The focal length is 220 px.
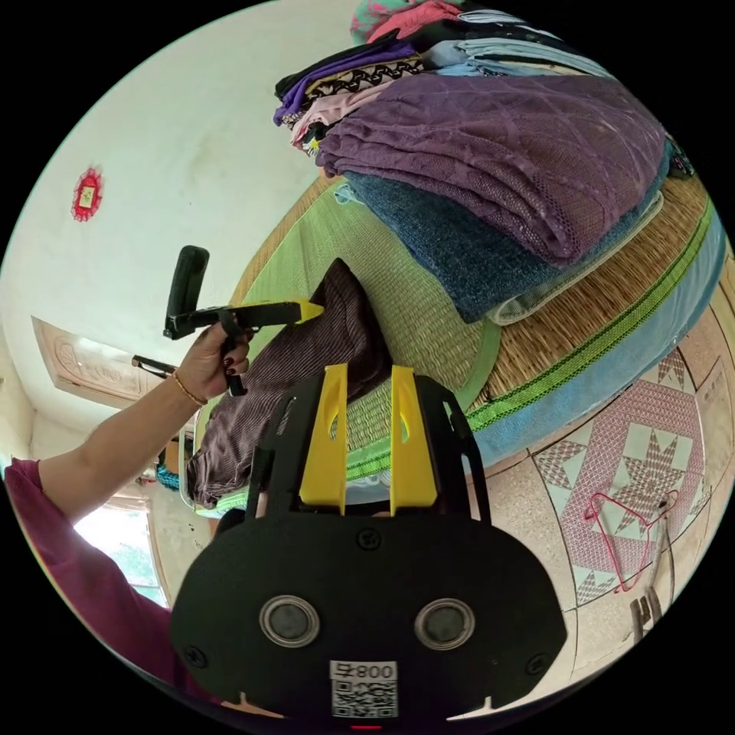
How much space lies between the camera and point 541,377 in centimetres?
18.5

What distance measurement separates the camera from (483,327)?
0.236 metres

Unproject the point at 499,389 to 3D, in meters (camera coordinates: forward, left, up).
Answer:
(0.213, -0.139, -0.016)

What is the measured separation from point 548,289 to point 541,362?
0.083m

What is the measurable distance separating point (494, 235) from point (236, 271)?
169.5 centimetres

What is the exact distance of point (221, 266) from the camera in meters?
1.186

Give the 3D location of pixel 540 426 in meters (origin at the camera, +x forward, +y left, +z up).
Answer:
(0.217, -0.210, -0.064)

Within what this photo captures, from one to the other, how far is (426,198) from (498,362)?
0.620 ft

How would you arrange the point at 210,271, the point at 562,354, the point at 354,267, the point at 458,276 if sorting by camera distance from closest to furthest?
the point at 458,276, the point at 562,354, the point at 354,267, the point at 210,271

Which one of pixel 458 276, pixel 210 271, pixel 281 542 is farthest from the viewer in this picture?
pixel 210 271

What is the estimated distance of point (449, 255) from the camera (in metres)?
0.134

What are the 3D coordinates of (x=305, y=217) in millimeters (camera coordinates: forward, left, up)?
(788, 301, 702)

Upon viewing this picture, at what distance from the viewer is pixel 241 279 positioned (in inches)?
51.66

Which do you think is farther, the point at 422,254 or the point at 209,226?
the point at 209,226

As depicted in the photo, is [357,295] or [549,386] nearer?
[549,386]

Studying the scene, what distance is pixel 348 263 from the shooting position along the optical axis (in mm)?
462

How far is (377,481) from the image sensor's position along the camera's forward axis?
31.9cm

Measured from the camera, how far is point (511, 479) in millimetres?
839

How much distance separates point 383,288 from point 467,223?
24.1 centimetres

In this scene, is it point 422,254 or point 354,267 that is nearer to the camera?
point 422,254

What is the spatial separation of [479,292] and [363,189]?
0.255m

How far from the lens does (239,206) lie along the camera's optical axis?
36.10 inches
